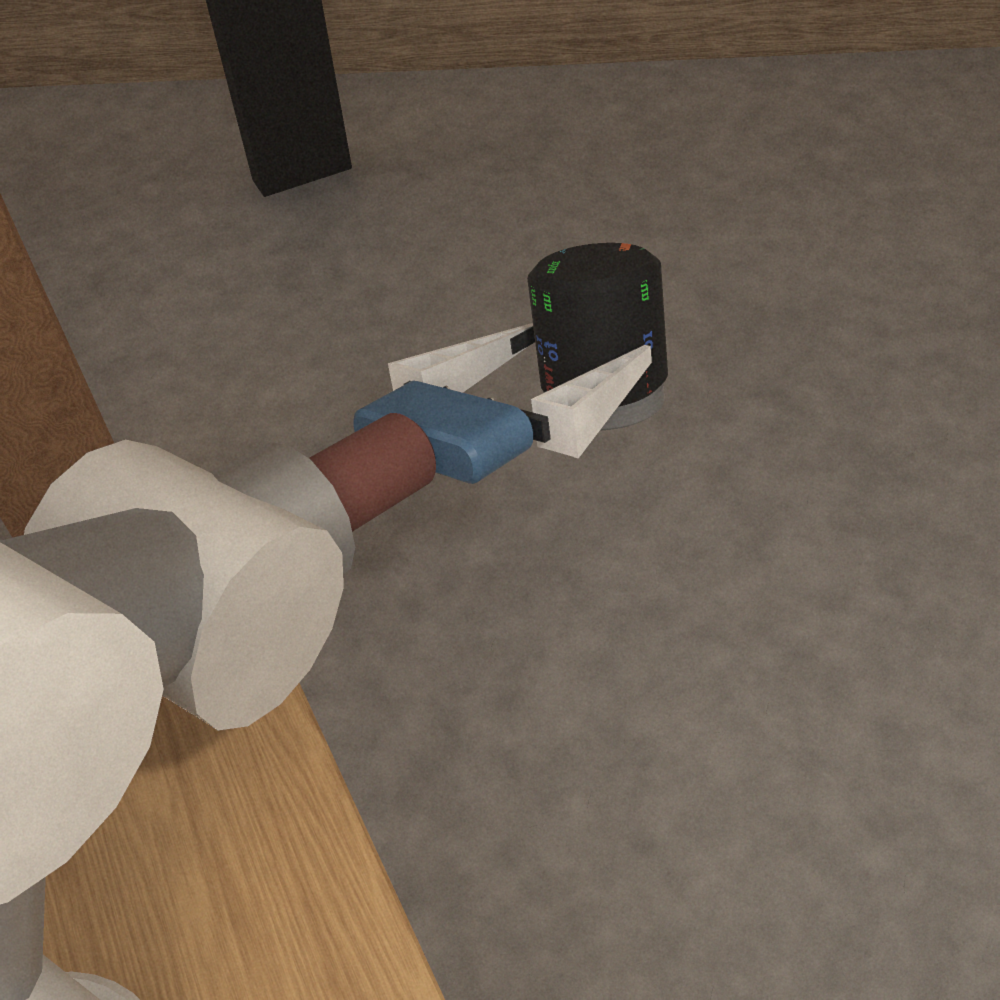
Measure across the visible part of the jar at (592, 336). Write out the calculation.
Actual size ≈ 7.8 cm
Edge pixels: (535, 344), (664, 328)
Size in pixels = √((664 − 535)² + (344 − 328)²) = 130 px
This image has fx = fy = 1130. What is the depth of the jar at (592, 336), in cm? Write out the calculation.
Depth = focal length × actual size / size in pixels = 1130 × 7.8 / 130 = 67.8 cm
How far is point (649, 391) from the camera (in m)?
0.689
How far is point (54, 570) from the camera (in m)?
0.380
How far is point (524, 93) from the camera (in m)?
2.735
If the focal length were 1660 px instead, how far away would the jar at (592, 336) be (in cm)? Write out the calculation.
Depth = focal length × actual size / size in pixels = 1660 × 7.8 / 130 = 99.6 cm
